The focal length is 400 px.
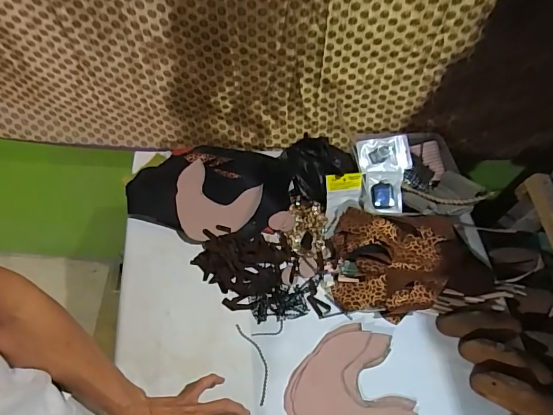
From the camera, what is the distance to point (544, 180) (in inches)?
31.29

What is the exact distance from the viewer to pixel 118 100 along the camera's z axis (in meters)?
0.884

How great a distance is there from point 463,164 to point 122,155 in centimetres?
86.7

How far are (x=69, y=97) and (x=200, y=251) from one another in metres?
0.482

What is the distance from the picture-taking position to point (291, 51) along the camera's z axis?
0.803 m

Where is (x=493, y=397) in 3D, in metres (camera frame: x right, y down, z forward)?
(0.337, 0.303, 0.667)

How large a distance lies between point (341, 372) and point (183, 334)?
0.865 ft

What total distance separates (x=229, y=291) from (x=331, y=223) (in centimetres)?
23.0

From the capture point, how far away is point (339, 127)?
0.975 metres

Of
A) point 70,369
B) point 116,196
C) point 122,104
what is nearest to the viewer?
point 70,369

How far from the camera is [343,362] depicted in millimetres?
656

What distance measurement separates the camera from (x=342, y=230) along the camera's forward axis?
0.756m

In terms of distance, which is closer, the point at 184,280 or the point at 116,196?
the point at 184,280

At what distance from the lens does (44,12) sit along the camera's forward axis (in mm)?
692

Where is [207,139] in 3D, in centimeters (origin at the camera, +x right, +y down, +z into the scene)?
(-17.3, -16.4, 97.5)

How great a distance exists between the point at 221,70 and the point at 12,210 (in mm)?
927

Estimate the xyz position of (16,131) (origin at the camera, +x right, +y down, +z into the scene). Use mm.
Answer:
(-627, -184, 901)

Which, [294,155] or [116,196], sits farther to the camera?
[116,196]

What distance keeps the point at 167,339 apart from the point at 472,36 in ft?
2.479

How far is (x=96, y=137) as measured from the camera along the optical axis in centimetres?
95.5

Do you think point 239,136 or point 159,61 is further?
point 239,136

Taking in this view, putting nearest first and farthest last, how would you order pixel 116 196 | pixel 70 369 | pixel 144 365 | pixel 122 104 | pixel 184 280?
pixel 70 369
pixel 144 365
pixel 184 280
pixel 122 104
pixel 116 196

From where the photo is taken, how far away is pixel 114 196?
1211mm
